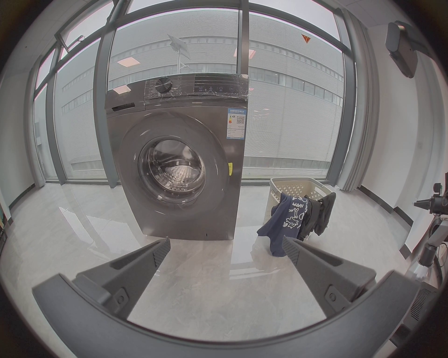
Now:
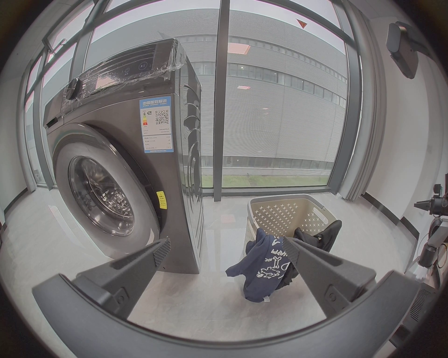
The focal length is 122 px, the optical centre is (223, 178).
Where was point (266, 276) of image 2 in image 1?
[289, 225]
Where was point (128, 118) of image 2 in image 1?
[219, 116]
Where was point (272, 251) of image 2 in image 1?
[293, 204]
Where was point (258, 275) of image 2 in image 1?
[284, 224]
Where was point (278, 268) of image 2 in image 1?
[297, 217]
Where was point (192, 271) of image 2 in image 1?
[228, 237]
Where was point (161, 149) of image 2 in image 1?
[237, 137]
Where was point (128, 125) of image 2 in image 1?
[218, 121]
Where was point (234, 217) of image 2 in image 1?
[252, 200]
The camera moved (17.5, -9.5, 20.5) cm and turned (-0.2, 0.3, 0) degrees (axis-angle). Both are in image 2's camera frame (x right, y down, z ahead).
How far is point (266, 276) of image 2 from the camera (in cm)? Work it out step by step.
Same point in image 1: (289, 225)
Lens distortion: too large to triangulate
Depth by eye ≈ 32.0 cm
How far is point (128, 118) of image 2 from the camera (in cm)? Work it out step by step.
Same point in image 1: (219, 116)
Lens distortion: too large to triangulate
Depth by eye ≈ 19.2 cm
